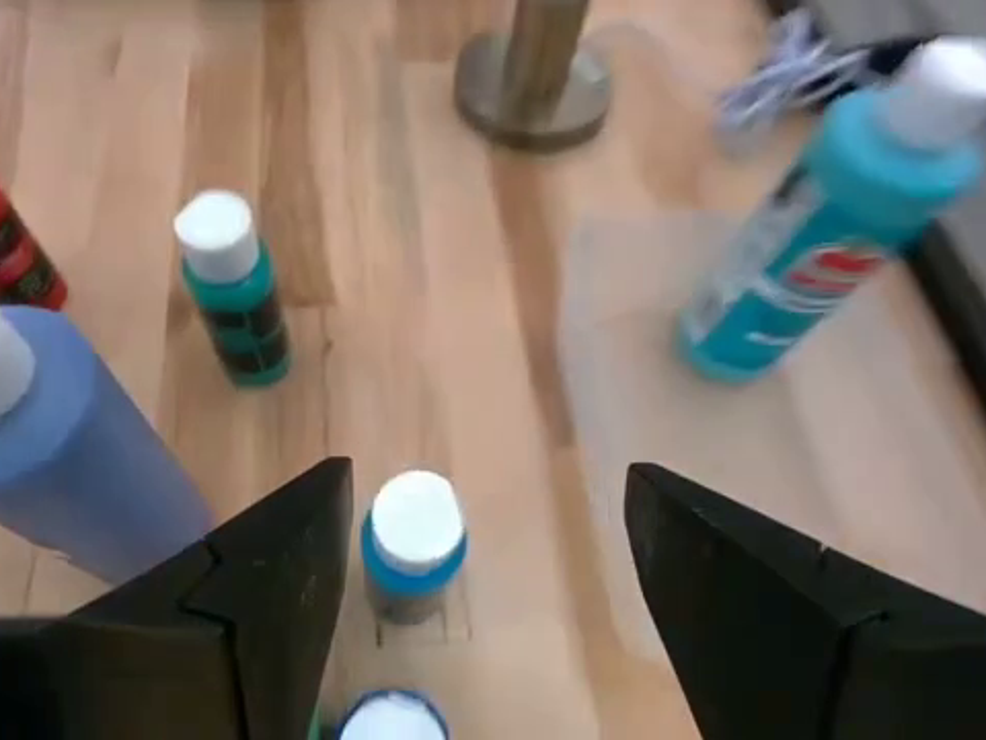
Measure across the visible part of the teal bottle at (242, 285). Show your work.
Actual size: about 3.0 cm
Endpoints: (198, 303), (272, 273)
Apparent size = sqrt((272 - 198)^2 + (303 - 273)^2) = 80 px
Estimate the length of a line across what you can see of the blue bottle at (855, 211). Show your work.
Actual size: about 4.9 cm
Endpoints: (801, 154), (897, 256)
Apparent size = sqrt((897 - 801)^2 + (256 - 154)^2) = 140 px
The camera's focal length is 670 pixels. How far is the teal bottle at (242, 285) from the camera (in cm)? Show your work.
Distance = focal length * actual size / apparent size = 670 * 3.0 / 80 = 25.1 cm
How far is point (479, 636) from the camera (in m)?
0.268
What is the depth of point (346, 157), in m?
0.385
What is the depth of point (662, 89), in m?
0.433
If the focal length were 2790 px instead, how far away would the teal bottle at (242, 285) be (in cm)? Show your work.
Distance = focal length * actual size / apparent size = 2790 * 3.0 / 80 = 104.6 cm
